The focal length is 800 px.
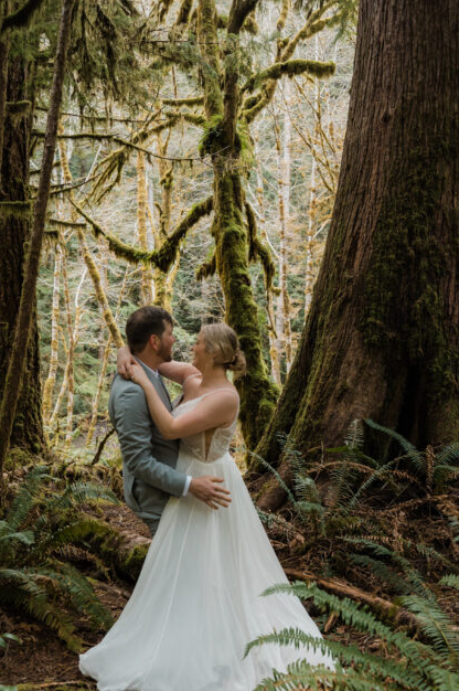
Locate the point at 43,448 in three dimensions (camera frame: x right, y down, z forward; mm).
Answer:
(-2049, 1137, 8679)

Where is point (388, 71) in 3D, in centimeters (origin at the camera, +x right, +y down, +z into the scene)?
(127, -219, 662)

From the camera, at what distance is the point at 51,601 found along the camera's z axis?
432cm

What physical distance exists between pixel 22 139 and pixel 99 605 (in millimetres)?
6061

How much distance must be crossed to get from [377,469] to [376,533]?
2.00 feet

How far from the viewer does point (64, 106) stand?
33.2ft

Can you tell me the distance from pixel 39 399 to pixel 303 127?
12.0 meters

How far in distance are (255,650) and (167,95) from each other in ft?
48.6

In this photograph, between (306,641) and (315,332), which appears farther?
(315,332)

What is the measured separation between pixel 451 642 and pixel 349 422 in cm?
284

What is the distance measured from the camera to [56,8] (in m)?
7.63

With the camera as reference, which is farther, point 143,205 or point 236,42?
point 143,205

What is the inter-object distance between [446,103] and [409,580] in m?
3.75

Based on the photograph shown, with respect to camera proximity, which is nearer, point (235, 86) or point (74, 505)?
point (74, 505)

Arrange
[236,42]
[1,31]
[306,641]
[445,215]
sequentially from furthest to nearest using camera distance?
[236,42], [445,215], [1,31], [306,641]

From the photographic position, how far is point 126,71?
7.94 meters

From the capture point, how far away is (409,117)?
6.48 m

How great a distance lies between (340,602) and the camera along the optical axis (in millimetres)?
3543

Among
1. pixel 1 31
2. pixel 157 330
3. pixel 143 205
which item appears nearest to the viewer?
pixel 157 330

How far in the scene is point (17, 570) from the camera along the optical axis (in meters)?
4.19

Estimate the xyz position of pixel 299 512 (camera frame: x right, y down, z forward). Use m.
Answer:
(0.48, 1.16, 5.58)

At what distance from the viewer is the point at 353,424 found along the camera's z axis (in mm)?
6048

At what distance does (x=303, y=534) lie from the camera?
5503mm
